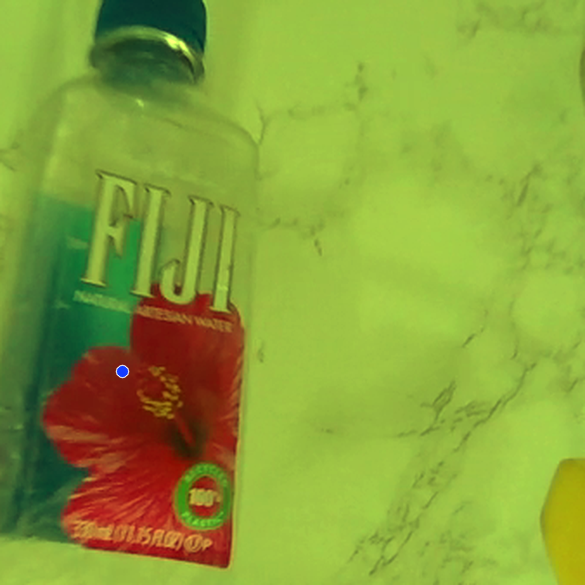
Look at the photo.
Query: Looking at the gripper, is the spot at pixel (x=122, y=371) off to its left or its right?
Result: Left.
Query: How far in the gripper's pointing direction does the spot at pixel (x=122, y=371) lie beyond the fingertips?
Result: 3.6 cm.
